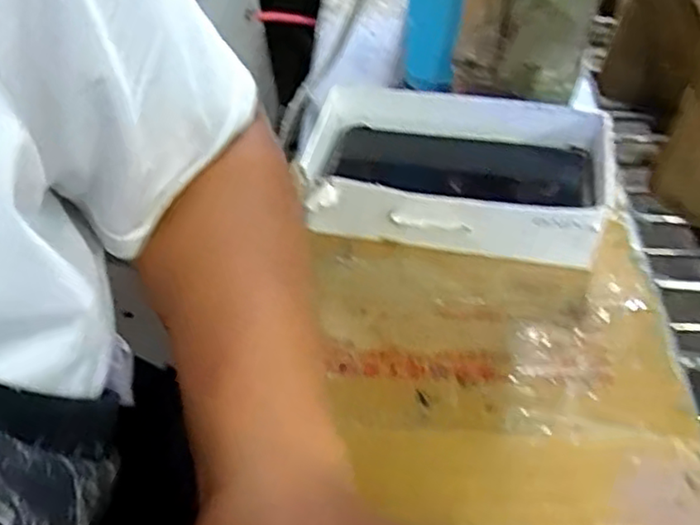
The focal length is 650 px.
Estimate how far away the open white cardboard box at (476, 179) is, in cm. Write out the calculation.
Edge pixels: (298, 158), (617, 201)
Real span ≈ 20.9 cm
Apparent span = √((617 − 298)² + (201 − 158)²) = 322 px
Distance from the camera = focal length × real span / apparent span = 650 × 20.9 / 322 = 42.2 cm
